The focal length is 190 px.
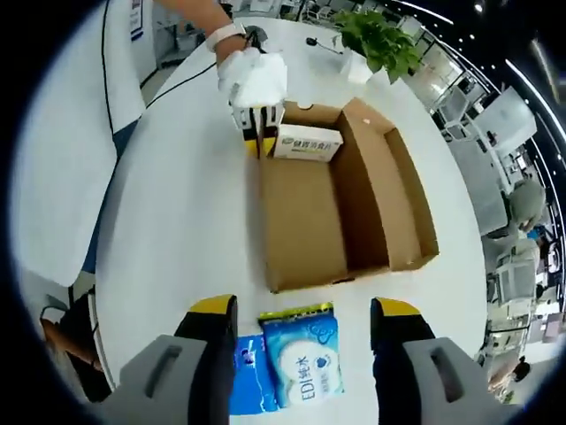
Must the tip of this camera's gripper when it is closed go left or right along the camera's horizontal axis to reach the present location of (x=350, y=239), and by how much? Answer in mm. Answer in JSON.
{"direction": "right", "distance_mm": 84}

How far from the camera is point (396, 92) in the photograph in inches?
27.69

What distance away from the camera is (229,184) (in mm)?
304

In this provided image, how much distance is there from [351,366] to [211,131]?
53.2cm

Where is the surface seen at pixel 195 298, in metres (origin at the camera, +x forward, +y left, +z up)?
(0.230, 0.145, -0.121)

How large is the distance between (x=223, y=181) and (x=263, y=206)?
85 mm

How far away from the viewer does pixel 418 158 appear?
1.660ft

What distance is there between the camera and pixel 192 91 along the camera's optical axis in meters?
0.36

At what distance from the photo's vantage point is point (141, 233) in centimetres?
23.4

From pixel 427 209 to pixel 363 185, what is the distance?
6.32 inches

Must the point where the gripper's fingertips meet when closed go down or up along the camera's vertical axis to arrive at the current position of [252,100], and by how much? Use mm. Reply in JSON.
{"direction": "up", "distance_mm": 190}

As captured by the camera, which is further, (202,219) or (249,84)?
(202,219)

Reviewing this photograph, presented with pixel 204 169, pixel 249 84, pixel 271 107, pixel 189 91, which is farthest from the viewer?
pixel 189 91

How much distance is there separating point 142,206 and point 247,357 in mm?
289

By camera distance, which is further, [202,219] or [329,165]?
[329,165]

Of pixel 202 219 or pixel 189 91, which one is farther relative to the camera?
pixel 189 91

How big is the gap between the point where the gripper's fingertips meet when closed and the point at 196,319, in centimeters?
8.1

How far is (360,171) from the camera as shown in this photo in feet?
0.92

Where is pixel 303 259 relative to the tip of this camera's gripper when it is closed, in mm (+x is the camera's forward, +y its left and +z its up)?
(160, -4, -12)

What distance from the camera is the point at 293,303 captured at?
0.27 metres

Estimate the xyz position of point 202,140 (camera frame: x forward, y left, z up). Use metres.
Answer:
(0.320, 0.182, 0.153)

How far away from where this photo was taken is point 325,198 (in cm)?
33.6

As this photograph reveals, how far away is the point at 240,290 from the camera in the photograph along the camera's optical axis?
253 millimetres

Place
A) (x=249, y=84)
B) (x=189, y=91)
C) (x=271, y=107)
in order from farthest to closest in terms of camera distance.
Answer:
(x=189, y=91), (x=271, y=107), (x=249, y=84)

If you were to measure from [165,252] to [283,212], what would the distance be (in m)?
0.20

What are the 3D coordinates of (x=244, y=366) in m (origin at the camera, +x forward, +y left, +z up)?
(0.170, 0.061, -0.184)

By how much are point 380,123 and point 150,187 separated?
1.604ft
